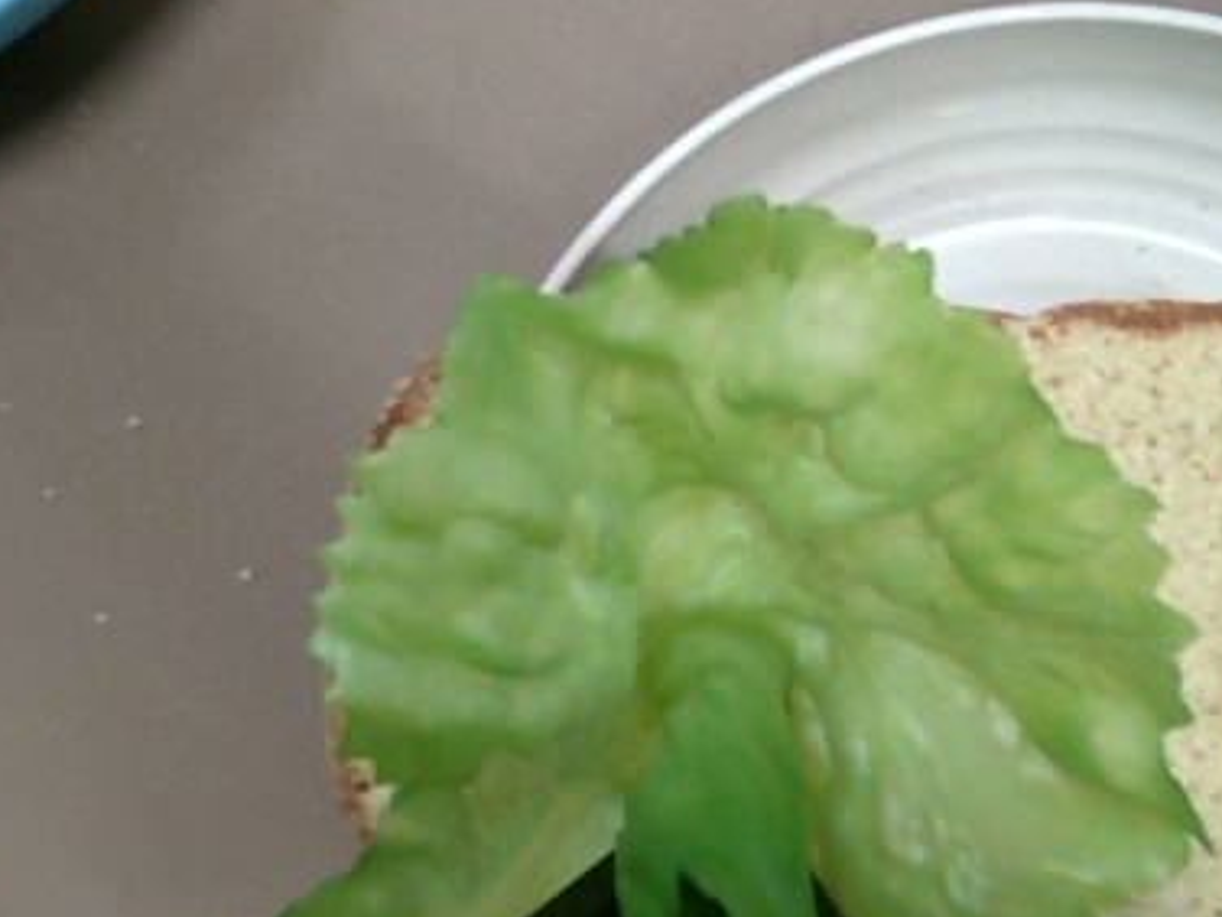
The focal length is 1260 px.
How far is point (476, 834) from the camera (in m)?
0.14
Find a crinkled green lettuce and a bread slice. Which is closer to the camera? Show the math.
Crinkled green lettuce: at (739, 590), depth ≈ 15.2 cm
Bread slice: at (1165, 382), depth ≈ 19.5 cm
Depths: 15.2 < 19.5
Answer: crinkled green lettuce
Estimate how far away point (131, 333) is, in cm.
24.3
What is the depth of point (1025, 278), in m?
0.21
